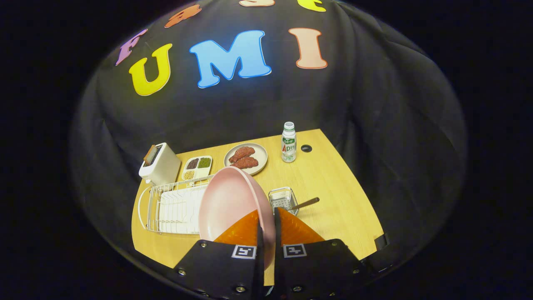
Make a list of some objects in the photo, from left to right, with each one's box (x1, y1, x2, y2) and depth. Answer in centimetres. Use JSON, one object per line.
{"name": "white dish rack", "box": [138, 175, 214, 234], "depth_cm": 42.0}
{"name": "white toaster", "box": [139, 142, 181, 186], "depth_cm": 47.3}
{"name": "white divided tray", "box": [157, 188, 205, 234], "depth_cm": 41.6}
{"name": "white plate", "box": [181, 155, 213, 180], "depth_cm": 55.6}
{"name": "white plate", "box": [224, 143, 268, 175], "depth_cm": 62.8}
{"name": "brown fried chicken drumstick", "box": [231, 156, 259, 169], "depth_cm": 58.1}
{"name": "white bottle", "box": [281, 122, 296, 162], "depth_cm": 49.7}

